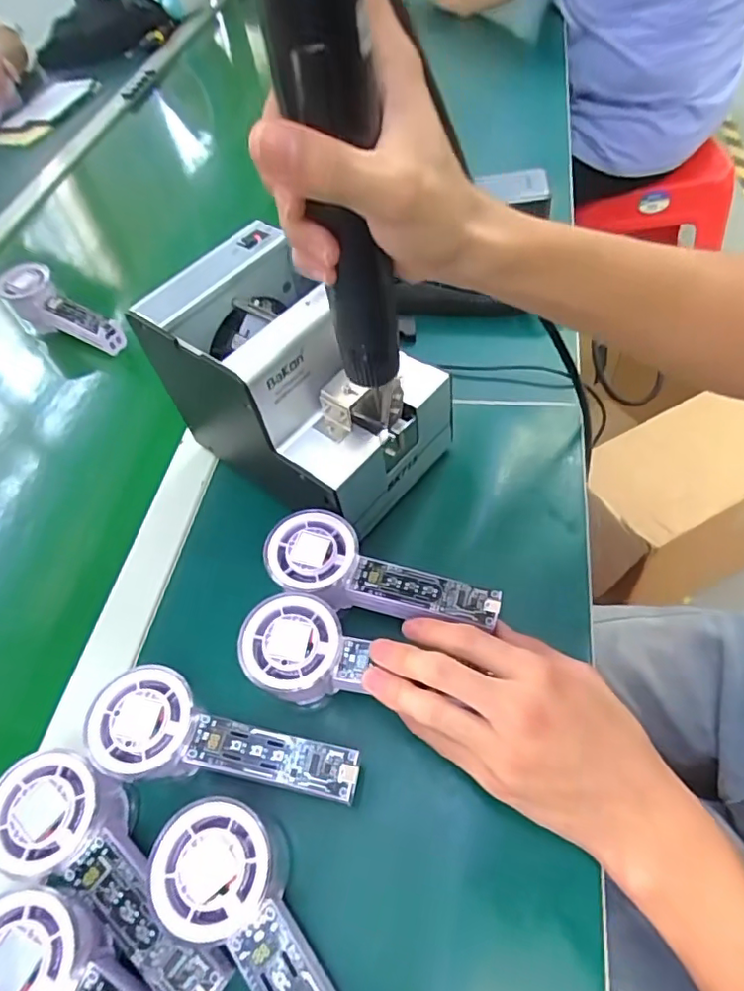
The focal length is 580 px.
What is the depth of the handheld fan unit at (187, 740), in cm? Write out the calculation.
Opposite edges: (84, 722), (358, 752)
Actual size ≈ 14.8 cm
Size in the image = √((358 - 84)² + (752 - 722)²) = 276 px
Distance = focal length × actual size / size in the image = 580 × 14.8 / 276 = 31.1 cm
